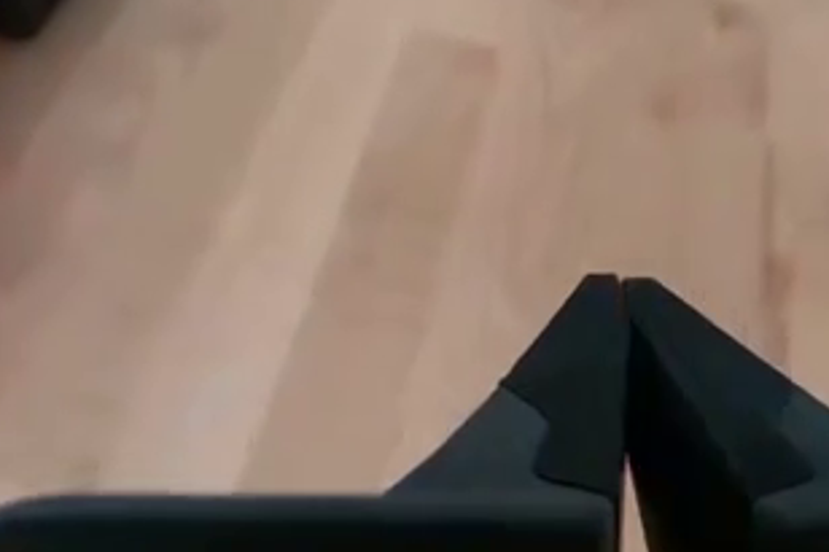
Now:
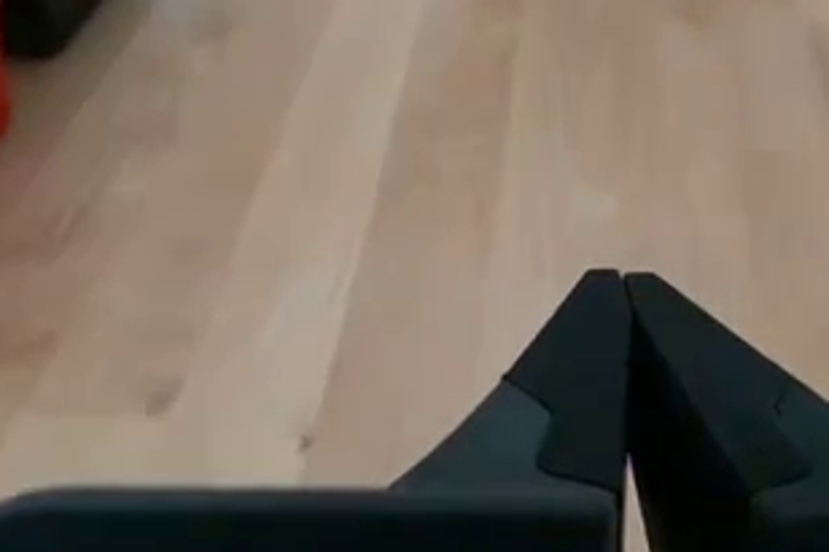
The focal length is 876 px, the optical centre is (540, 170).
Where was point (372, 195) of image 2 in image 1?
[315, 273]
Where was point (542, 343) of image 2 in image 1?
on the gripper
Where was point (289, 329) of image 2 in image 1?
[215, 415]
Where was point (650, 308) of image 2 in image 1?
on the gripper
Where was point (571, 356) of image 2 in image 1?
on the gripper
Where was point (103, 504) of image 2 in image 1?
on the gripper
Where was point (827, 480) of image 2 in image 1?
on the gripper
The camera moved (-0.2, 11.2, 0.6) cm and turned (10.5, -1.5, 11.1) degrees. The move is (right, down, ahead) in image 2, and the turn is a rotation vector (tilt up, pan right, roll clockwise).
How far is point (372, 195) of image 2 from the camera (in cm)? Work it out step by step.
In image 1: (315, 273)
Lens distortion: small
With the camera's turn undone = (315, 273) rotated by (-10.5, 1.5, -11.1) degrees = (371, 481)
Disparity in y = 481 − 195 = 286 px
Pixels from centre = 481 − 170 = 311 px
Depth = (focal length × move down − pixels from centre × move ahead) ÷ disparity = (876 × 11.2 − 311 × 0.6) ÷ 286 = (9811.2 − 186.6) ÷ 286 = 9624.6 ÷ 286 = 33.7 cm
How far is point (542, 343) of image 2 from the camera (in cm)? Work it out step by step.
In image 1: it moves with the camera, so can't triangulate
Depth ≈ 8.5 cm
